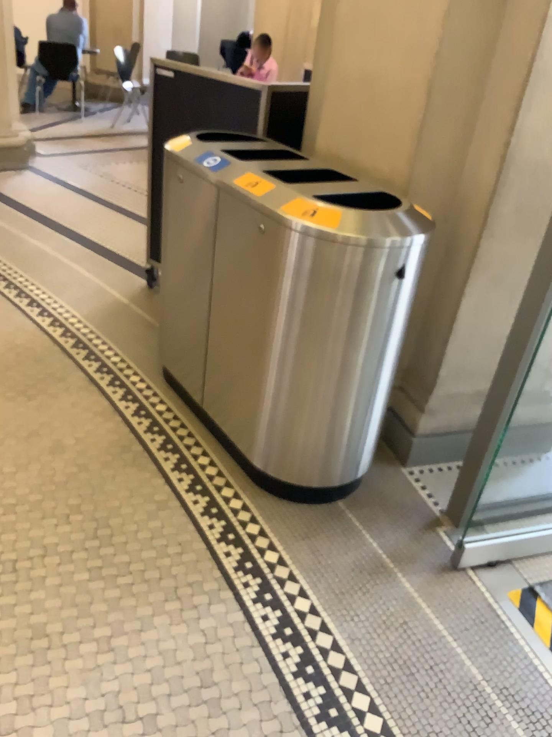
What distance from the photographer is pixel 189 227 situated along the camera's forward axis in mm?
2203

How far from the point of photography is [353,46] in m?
2.21

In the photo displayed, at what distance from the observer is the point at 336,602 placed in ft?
6.01

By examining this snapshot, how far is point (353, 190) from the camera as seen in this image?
2037 mm

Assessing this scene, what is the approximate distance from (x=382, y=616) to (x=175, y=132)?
90.8 inches

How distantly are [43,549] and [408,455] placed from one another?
136 cm

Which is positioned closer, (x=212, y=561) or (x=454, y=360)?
(x=212, y=561)

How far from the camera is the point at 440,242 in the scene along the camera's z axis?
2238 millimetres

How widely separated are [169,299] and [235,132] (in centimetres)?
88

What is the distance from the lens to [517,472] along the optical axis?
2.47 metres

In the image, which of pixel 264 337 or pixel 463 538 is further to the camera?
pixel 463 538

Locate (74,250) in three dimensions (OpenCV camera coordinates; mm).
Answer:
(-1267, -724, 3881)

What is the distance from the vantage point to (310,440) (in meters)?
2.02

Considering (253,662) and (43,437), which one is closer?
(253,662)

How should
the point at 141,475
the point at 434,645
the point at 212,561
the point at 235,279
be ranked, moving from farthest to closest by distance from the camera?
the point at 141,475 → the point at 235,279 → the point at 212,561 → the point at 434,645

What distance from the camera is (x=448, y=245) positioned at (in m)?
2.21

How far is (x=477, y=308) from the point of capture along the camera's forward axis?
225 cm

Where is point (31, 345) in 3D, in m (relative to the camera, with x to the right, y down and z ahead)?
(-1.13, -0.10, 2.86)

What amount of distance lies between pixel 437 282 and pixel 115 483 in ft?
4.48

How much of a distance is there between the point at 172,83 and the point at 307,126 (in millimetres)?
798

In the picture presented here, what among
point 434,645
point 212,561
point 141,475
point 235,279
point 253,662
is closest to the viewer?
point 253,662

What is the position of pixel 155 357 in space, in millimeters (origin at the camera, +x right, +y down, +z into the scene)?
(-570, -44, 2896)

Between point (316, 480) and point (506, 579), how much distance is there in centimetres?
68
